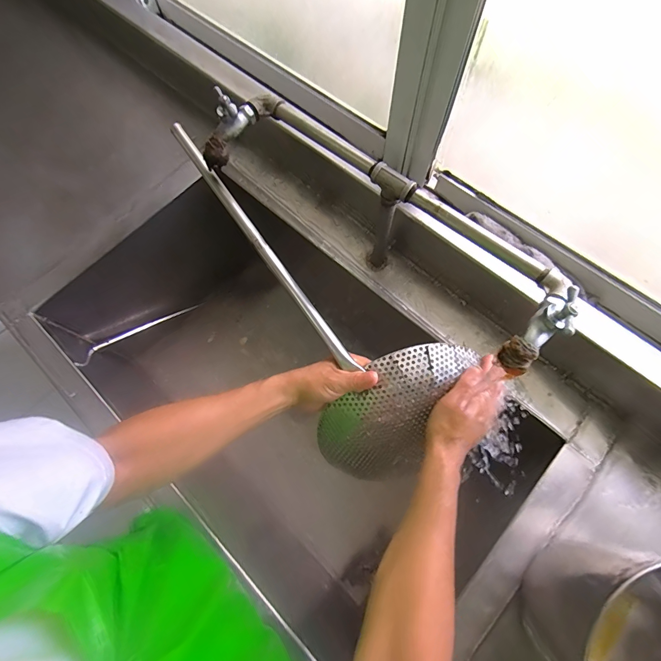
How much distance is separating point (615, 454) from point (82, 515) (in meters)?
0.682

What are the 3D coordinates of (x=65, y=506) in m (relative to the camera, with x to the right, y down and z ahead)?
(-0.215, 0.142, 0.294)

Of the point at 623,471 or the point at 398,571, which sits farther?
the point at 623,471

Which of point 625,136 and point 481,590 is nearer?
point 481,590

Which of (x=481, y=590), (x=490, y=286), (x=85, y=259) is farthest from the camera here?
(x=85, y=259)

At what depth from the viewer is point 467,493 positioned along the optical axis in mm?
639

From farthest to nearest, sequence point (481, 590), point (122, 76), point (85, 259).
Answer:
point (122, 76) → point (85, 259) → point (481, 590)

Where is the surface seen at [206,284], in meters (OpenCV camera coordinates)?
(-0.331, -0.123, 0.965)

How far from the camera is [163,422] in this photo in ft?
1.359

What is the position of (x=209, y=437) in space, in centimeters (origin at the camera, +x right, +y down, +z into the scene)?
(-14.6, 12.9, 43.8)

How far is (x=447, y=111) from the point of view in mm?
559

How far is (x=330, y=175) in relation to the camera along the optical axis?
0.705 metres

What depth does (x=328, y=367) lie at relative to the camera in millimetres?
476

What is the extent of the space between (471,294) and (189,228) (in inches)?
23.53

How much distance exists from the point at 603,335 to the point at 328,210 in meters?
0.496

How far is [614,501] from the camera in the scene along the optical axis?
0.519m

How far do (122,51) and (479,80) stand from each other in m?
0.787

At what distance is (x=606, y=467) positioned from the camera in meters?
0.535

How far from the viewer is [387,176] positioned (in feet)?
1.587

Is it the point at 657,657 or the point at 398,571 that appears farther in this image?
the point at 657,657

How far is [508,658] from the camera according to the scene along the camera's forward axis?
470 mm

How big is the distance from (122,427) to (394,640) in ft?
1.153

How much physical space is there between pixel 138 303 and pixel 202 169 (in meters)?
0.463
